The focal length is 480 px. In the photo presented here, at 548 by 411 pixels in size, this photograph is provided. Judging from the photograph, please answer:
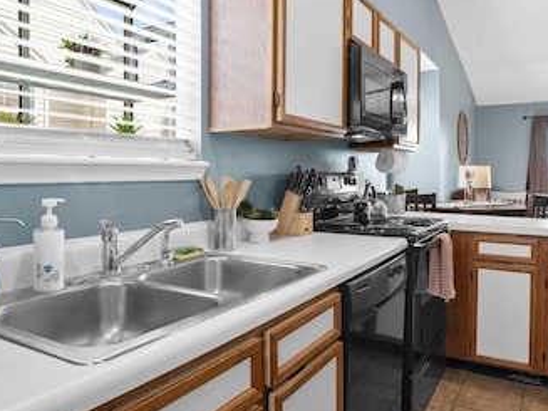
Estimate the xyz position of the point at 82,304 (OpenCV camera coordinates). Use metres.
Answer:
(-0.48, 0.25, 1.30)

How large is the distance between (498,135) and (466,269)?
5902 mm

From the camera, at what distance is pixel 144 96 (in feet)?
5.64

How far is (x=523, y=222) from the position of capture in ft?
9.05

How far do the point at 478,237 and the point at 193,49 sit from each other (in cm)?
185

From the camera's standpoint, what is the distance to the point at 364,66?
7.55 feet

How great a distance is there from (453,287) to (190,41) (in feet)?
5.83

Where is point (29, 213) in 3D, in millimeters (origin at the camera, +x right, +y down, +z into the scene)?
(-644, 15, 1342)

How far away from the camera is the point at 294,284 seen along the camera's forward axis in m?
1.30

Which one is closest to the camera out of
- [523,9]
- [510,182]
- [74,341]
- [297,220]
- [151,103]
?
[74,341]

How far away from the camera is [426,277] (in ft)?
7.41

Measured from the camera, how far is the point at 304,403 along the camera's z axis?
132 cm

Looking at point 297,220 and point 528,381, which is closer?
point 297,220

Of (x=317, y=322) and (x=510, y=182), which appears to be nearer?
(x=317, y=322)

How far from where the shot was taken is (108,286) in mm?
1352

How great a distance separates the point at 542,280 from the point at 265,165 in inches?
63.2

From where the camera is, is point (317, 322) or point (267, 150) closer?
point (317, 322)

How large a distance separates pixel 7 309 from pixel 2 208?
0.29 m

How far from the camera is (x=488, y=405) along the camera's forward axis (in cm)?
243

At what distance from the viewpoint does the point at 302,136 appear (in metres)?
2.30

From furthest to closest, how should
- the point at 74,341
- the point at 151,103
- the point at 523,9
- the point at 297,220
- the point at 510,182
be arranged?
the point at 510,182 > the point at 523,9 > the point at 297,220 > the point at 151,103 > the point at 74,341

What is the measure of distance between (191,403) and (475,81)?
7.17 m

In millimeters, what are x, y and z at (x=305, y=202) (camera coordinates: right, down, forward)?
(164, -24, 2363)
